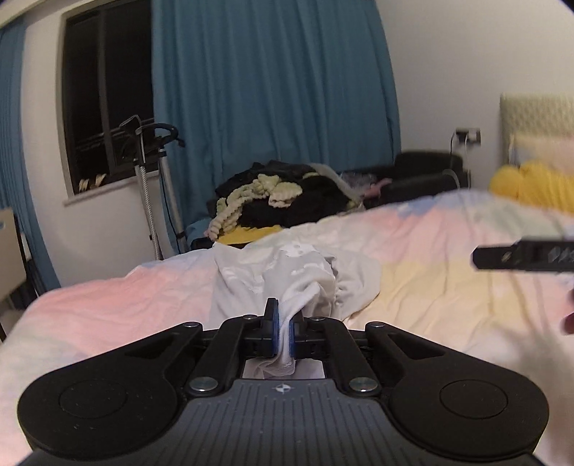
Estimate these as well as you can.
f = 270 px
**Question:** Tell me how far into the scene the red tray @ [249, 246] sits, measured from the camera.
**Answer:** Can't see any red tray.

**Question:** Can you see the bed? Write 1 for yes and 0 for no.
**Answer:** 1

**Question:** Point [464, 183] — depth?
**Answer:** Around 1.299 m.

